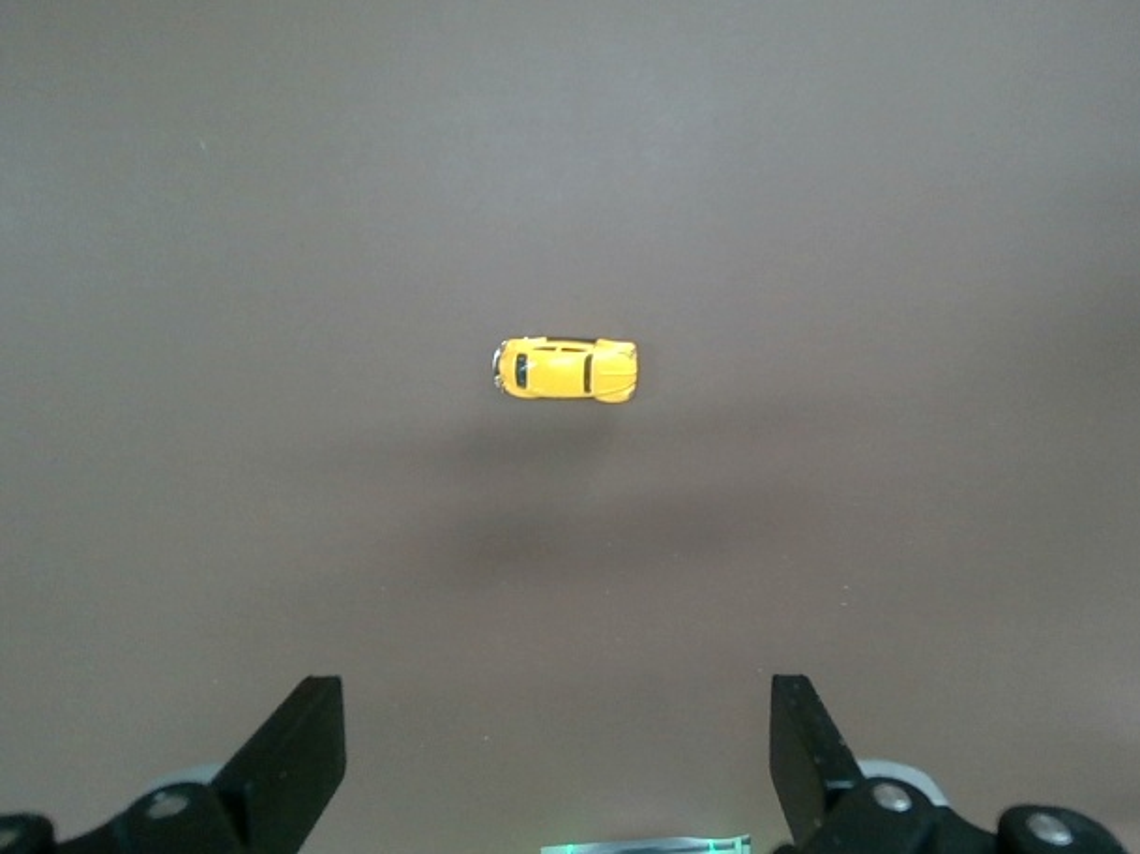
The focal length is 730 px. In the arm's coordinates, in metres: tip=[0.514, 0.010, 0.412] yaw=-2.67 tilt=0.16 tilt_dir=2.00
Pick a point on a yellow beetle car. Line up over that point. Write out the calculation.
Yellow beetle car: at (566, 369)
Spot straight below the gripper: (594, 368)
Error right in the picture: about -0.020 m
Error up in the picture: about 0.000 m
Picture right, in the arm's axes = (cos(yaw), sin(yaw)) = (cos(-2.67), sin(-2.67)) = (-0.891, -0.454)
Picture up, in the arm's axes = (-sin(yaw), cos(yaw)) = (0.454, -0.891)
Move = error right * picture right + error up * picture up = -0.020 * (-0.891, -0.454) + 0.000 * (0.454, -0.891) = (0.018, 0.009) m
Goal = tip + move = (0.514, 0.010) + (0.018, 0.009) = (0.532, 0.019) m
Distance to move = sqrt(0.018^2 + 0.009^2) = 0.02012 m
Lined up before the move (within 0.02 m)? 0.02012 >= 0.02, so no
